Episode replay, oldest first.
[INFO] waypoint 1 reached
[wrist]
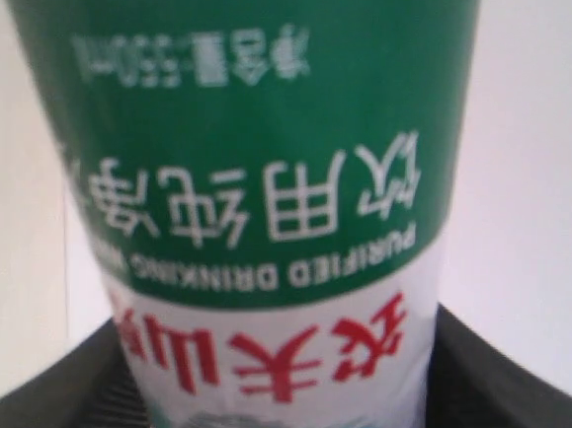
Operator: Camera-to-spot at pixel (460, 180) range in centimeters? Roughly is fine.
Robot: 42 centimetres
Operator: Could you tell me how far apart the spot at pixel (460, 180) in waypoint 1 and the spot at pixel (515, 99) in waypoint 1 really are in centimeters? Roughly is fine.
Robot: 8 centimetres
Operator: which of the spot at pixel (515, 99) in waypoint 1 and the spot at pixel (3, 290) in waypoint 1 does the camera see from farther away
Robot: The spot at pixel (3, 290) in waypoint 1
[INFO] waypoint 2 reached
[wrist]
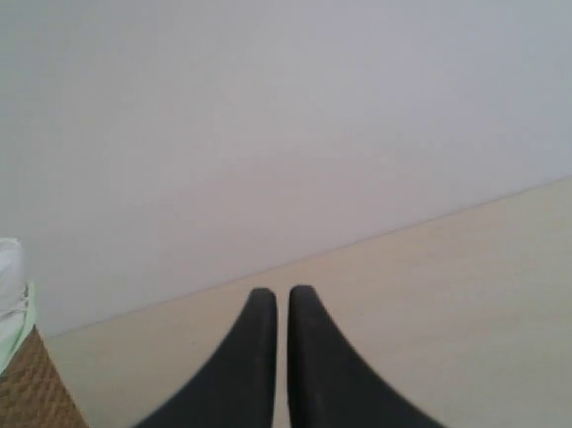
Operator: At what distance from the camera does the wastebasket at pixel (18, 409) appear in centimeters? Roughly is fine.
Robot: 41 centimetres
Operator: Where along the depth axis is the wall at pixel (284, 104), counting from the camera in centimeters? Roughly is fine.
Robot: 64 centimetres
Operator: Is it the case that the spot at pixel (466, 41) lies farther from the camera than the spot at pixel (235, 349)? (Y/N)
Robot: Y
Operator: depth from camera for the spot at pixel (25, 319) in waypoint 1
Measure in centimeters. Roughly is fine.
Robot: 64 centimetres
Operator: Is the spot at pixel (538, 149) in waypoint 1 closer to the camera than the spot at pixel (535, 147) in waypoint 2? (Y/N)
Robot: Y
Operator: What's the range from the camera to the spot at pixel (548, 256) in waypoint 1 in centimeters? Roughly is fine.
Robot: 41 centimetres
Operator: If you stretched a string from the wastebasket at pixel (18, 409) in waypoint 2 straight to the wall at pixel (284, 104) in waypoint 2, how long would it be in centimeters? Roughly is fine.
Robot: 44 centimetres
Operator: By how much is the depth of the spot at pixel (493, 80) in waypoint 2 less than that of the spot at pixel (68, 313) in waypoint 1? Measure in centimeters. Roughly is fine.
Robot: 14 centimetres
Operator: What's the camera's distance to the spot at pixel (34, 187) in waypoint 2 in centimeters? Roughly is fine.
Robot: 74 centimetres
